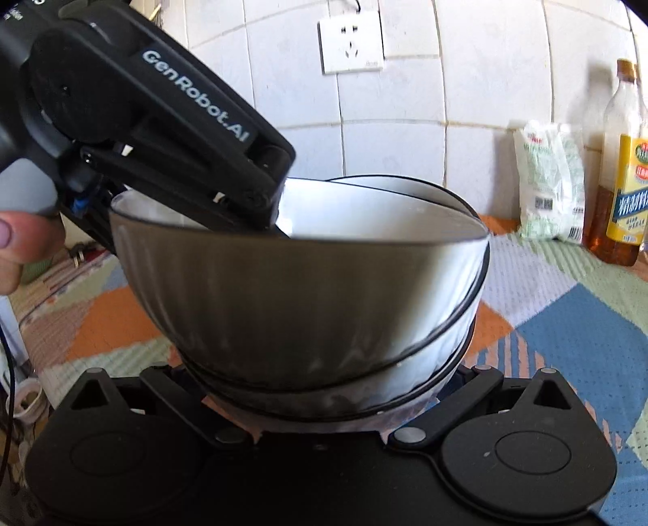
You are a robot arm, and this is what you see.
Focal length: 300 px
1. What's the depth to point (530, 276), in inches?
approx. 9.2 in
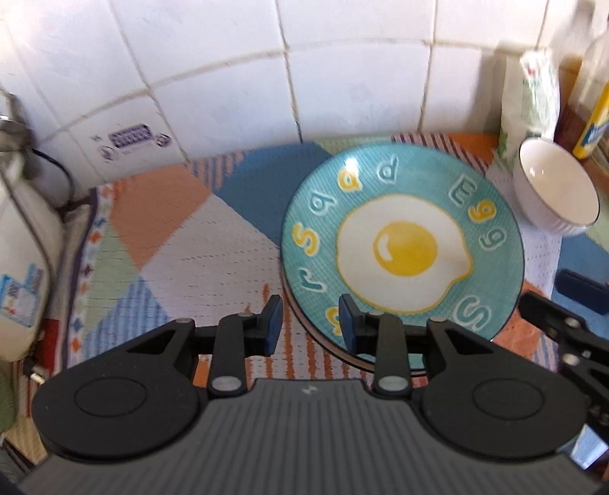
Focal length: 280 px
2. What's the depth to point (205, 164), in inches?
approx. 13.0 in
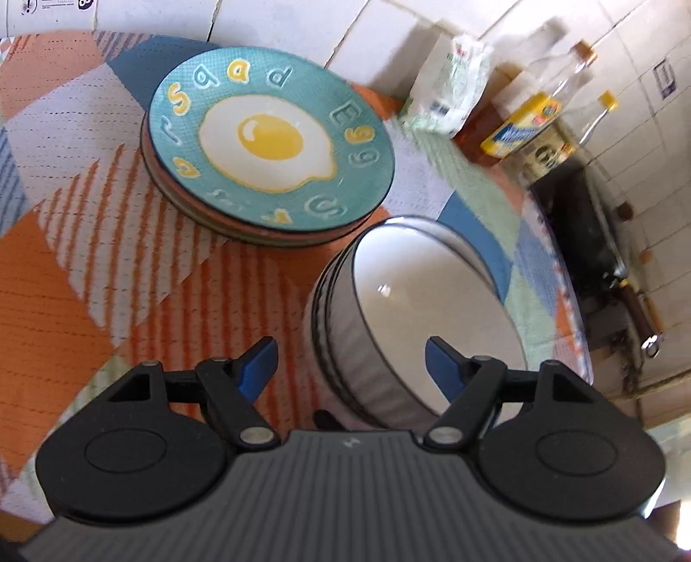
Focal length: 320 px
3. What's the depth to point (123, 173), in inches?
approx. 7.4 in
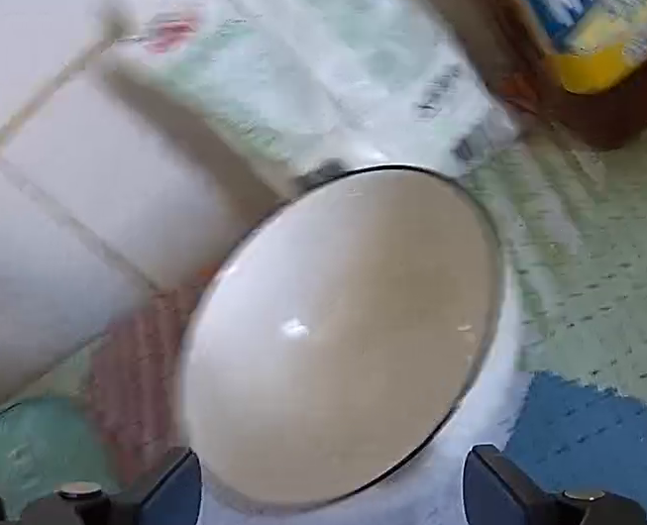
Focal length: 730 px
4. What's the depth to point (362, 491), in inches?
approx. 7.2 in
